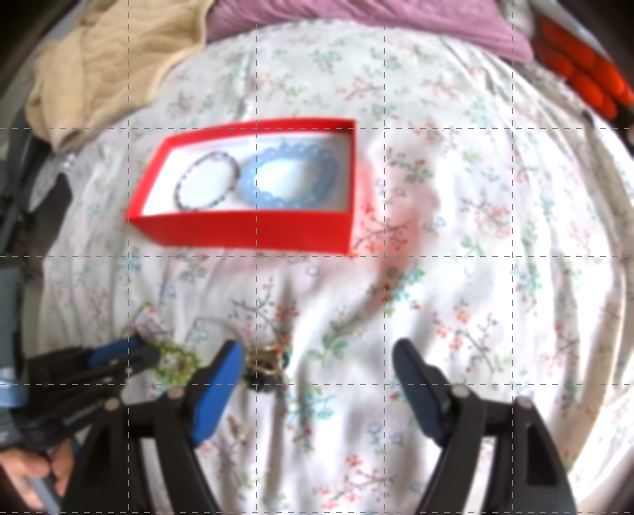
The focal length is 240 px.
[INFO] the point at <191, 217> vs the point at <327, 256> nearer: The point at <191, 217>
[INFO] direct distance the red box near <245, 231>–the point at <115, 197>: 10 inches
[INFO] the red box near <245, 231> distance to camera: 6 inches
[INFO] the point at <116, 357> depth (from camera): 5 inches
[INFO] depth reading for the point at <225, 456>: 6 inches
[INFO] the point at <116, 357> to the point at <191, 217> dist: 4 inches
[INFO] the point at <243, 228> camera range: 6 inches
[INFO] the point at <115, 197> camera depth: 9 inches
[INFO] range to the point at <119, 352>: 6 inches
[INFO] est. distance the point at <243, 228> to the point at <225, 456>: 7 inches
